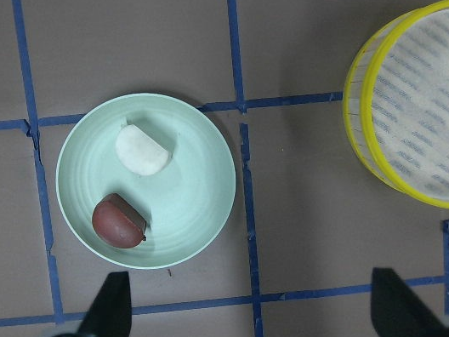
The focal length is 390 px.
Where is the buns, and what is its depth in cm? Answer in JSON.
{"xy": [119, 221], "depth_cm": 43.4}
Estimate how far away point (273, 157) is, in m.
0.469
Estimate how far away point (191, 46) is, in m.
0.452
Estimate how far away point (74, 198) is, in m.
0.452
